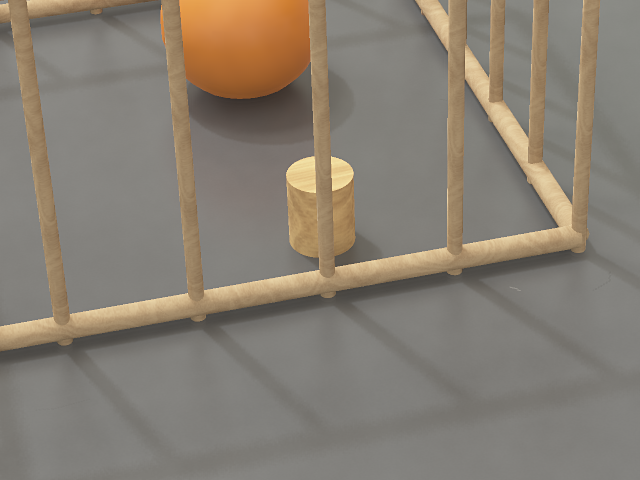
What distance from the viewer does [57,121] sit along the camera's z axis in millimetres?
843

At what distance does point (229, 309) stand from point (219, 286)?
0.02 metres

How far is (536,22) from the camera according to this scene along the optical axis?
74.6 cm

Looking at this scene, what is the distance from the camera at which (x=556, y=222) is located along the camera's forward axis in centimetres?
75.8

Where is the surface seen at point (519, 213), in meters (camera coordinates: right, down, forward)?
(0.081, -0.011, 0.772)

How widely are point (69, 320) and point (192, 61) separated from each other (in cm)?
16.3

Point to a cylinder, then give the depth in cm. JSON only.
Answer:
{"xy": [307, 206], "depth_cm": 73.9}

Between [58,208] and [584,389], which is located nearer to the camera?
[584,389]

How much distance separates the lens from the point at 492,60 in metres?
0.81

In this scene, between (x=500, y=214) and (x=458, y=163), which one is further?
(x=500, y=214)

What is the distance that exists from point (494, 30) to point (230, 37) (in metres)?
0.11

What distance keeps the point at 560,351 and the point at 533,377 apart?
0.061 feet

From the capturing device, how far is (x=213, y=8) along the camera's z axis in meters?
0.81

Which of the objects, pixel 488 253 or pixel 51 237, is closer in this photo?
pixel 51 237

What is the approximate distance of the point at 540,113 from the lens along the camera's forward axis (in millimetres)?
770

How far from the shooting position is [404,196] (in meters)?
0.79

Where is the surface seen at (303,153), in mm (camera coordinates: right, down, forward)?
(-7, -37, 815)

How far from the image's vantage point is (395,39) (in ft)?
2.93
